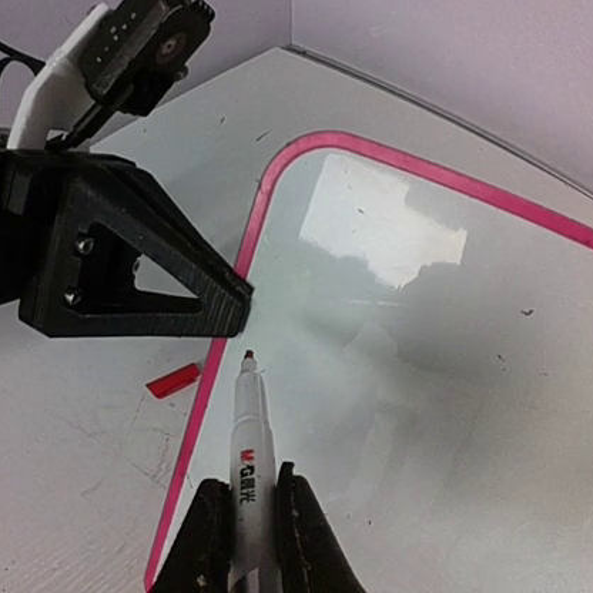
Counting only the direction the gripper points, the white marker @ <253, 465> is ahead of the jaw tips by 0.006 m.
